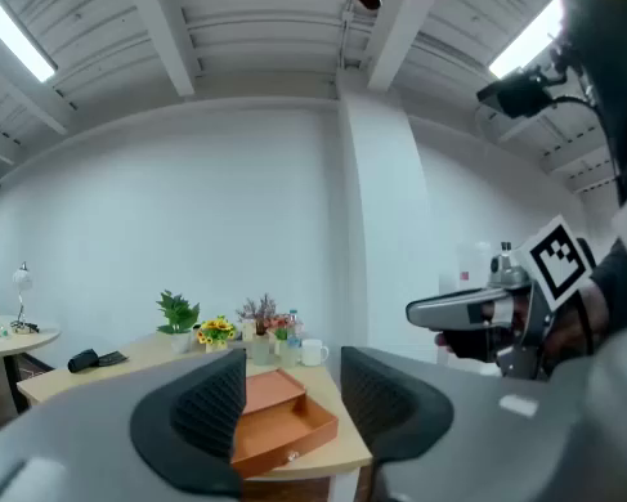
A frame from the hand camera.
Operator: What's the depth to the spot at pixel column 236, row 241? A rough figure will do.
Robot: 4 ft.
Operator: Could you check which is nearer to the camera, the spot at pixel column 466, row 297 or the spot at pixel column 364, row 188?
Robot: The spot at pixel column 466, row 297.
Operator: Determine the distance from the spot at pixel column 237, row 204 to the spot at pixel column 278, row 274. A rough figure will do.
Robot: 2 ft.
